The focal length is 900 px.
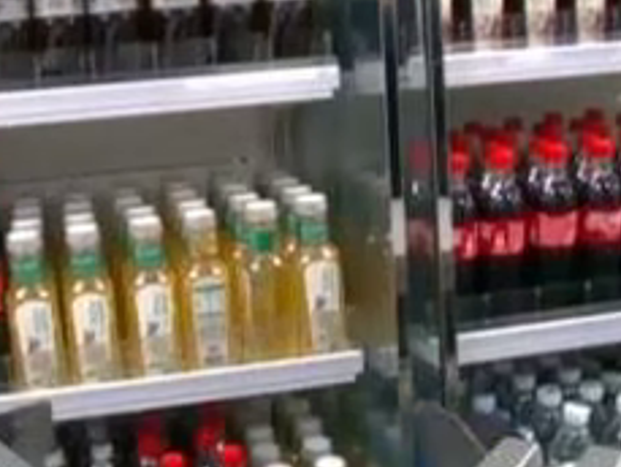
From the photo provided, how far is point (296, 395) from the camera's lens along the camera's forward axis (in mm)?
1344

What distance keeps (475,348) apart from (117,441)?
1.659 ft

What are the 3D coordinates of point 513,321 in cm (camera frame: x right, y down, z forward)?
(26.0, 11.4, 122.3)

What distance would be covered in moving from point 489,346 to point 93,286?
0.509 m

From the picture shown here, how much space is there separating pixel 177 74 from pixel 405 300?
37.9 centimetres

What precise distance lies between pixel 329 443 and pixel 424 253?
0.336 metres

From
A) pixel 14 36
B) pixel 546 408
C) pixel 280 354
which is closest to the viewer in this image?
pixel 14 36

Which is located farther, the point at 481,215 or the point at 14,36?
the point at 481,215

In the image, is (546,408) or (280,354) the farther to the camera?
(546,408)

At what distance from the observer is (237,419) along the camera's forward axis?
131.9 cm

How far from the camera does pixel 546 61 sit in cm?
120.7

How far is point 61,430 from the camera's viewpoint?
4.222ft

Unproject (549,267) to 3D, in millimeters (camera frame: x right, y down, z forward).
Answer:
(310, 44, 1246)

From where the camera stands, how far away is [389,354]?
1.092 metres

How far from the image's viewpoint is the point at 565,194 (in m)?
1.236

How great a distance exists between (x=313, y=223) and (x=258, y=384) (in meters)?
0.211

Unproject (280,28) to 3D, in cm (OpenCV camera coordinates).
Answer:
(-4.0, -25.8, 112.9)

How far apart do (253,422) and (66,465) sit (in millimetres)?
281

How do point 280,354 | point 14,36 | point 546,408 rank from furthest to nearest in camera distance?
point 546,408 → point 280,354 → point 14,36

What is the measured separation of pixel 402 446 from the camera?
110.5cm

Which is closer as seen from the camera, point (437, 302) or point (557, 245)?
point (437, 302)

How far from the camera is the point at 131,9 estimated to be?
105.7cm

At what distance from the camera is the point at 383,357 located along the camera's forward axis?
43.54 inches
